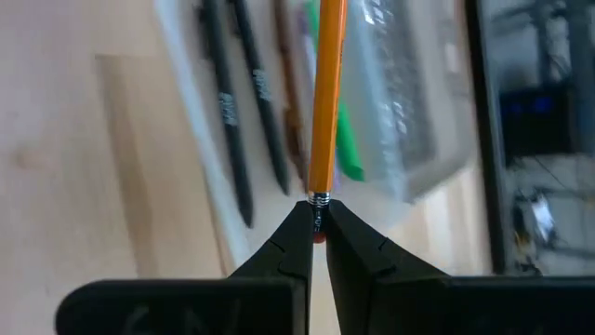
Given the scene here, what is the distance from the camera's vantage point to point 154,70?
0.164 metres

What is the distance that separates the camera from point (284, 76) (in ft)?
0.689

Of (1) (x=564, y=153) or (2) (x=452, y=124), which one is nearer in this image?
(2) (x=452, y=124)

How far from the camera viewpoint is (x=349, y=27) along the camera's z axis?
217mm

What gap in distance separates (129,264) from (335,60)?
142 millimetres

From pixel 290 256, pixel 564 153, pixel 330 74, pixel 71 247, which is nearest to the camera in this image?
pixel 290 256

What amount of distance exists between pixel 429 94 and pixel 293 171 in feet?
0.618

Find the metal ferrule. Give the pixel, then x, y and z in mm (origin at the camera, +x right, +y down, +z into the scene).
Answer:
(318,197), at (7, 10, 102)

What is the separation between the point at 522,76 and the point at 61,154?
3288 millimetres

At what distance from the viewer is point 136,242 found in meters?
0.156

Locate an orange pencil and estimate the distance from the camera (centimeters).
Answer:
[327,93], 9.4 centimeters

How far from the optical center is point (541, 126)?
2.151 meters

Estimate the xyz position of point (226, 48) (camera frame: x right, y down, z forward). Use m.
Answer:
(-0.043, -0.073, 0.186)

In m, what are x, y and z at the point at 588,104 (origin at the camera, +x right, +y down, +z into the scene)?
(2.009, -0.423, 2.056)

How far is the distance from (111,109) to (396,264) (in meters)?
0.152

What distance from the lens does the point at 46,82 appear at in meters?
0.136

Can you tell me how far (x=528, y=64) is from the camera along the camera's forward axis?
2.546 metres

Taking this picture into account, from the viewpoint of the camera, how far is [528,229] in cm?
253.8

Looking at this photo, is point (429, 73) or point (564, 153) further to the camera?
point (564, 153)
